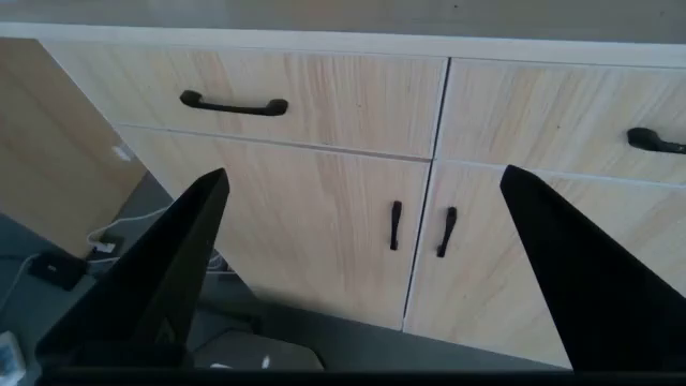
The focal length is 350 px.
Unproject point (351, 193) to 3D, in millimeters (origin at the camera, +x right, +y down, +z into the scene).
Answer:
(14, 0, 489)

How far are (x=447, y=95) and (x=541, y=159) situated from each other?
0.142m

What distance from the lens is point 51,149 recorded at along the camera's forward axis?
1.163 meters

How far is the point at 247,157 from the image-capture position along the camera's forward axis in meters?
0.468

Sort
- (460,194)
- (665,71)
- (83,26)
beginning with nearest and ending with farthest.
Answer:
1. (665,71)
2. (83,26)
3. (460,194)

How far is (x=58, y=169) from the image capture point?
3.930 feet

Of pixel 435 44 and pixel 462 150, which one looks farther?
pixel 462 150

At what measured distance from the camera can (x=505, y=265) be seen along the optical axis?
1.957 ft

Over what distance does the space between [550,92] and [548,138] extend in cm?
6.3

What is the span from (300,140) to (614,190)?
0.377 metres

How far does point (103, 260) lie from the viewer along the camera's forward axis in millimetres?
1313

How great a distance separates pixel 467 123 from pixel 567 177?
150 mm

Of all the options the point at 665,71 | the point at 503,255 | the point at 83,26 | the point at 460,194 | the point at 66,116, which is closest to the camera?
the point at 665,71

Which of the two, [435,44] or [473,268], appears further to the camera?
[473,268]

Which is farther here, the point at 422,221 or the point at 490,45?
the point at 422,221

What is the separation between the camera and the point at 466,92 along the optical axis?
1.068ft

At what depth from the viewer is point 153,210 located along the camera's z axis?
137.0 cm

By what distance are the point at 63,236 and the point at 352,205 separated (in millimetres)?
1269

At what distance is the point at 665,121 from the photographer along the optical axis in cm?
31.9

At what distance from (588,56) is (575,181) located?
0.177 m

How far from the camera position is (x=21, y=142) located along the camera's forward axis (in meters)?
1.078

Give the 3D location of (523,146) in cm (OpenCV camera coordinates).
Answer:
(19.6, -5.1, 37.3)

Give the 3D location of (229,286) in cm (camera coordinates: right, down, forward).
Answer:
(-38.0, 32.0, 120.2)
